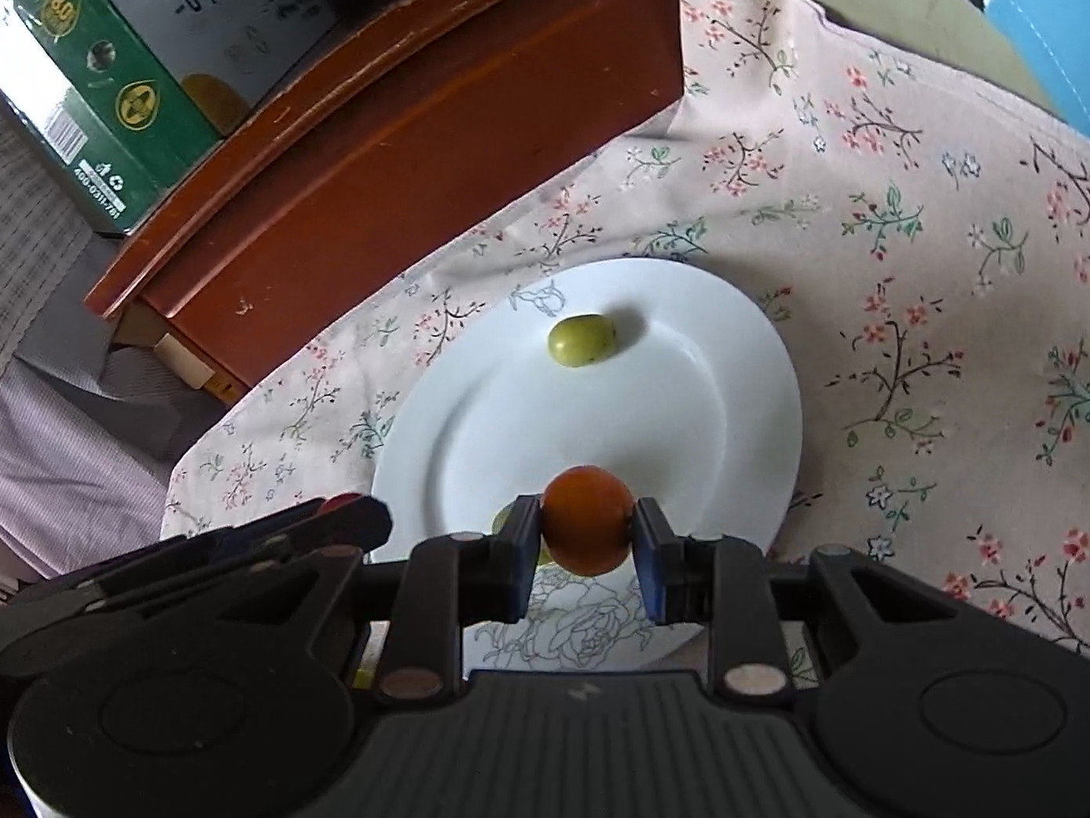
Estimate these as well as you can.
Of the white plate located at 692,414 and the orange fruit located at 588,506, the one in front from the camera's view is the orange fruit.
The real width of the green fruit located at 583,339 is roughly 3.1 cm.
